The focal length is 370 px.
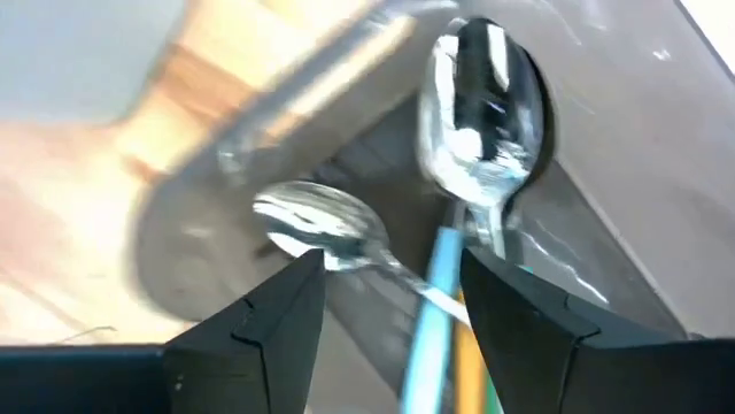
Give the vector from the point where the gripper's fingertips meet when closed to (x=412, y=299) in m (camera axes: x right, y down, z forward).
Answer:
(0.011, 0.025, 0.062)

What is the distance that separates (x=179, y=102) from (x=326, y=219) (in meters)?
0.09

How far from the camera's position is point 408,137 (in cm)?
16.6

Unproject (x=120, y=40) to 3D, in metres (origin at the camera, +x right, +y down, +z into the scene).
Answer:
(-0.113, -0.075, 0.170)

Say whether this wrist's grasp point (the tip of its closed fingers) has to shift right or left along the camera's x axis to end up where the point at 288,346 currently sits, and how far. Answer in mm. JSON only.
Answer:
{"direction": "left", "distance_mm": 25}

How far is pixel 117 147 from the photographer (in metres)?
0.17

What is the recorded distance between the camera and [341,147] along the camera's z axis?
168mm

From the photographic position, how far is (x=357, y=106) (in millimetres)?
167

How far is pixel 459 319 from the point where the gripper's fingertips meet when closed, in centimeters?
6.0

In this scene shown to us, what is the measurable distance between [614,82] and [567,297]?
0.430 ft

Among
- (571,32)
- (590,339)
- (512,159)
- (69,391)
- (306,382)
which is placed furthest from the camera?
(571,32)

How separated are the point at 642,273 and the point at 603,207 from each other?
34 mm

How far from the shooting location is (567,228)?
165 mm

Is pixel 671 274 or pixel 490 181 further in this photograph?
pixel 671 274

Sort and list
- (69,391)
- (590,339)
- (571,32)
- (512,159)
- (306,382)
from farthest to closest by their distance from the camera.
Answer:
(571,32), (512,159), (306,382), (590,339), (69,391)

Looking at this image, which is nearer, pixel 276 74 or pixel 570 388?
pixel 570 388

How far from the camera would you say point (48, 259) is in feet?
0.59

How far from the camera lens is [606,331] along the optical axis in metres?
0.06

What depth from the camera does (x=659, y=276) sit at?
164 millimetres

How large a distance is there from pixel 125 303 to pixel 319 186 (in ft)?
0.37

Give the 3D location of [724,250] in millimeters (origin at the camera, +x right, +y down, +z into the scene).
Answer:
(156, 20, 162)

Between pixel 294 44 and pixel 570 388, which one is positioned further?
pixel 294 44

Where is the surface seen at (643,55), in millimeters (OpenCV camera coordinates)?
(120, -64, 159)

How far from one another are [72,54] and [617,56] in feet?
0.80

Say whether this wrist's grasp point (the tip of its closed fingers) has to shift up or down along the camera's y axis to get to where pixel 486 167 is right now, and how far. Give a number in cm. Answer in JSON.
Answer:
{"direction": "up", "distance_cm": 3.2}

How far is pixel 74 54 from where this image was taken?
6.76 inches

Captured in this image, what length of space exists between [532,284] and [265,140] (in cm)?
13.0
